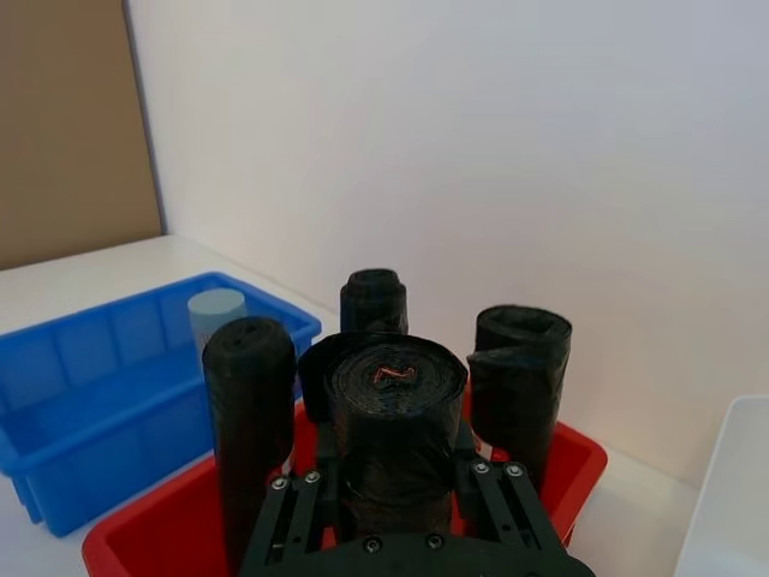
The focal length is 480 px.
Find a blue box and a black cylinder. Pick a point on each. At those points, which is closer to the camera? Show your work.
Blue box: at (105, 403), depth ≈ 41.4 cm
Black cylinder: at (519, 361), depth ≈ 22.2 cm
Compare the depths: 22.2 < 41.4
Answer: black cylinder
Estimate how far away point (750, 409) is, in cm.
26.9
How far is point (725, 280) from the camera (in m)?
0.300
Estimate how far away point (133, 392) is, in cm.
42.9
